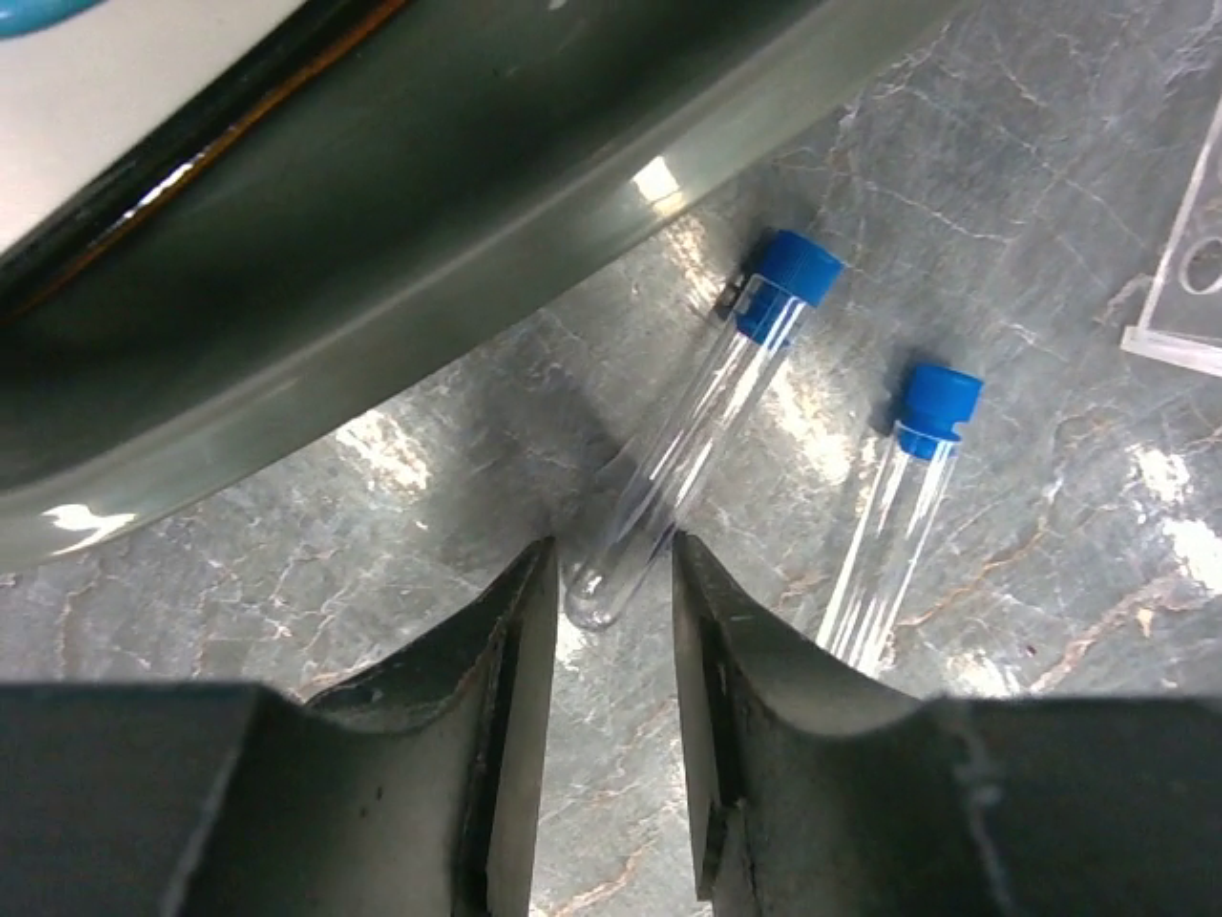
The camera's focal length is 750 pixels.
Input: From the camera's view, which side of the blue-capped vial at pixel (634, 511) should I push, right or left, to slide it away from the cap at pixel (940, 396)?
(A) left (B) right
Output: (B) right
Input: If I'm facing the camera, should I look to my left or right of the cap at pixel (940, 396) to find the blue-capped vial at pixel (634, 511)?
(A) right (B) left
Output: (A) right
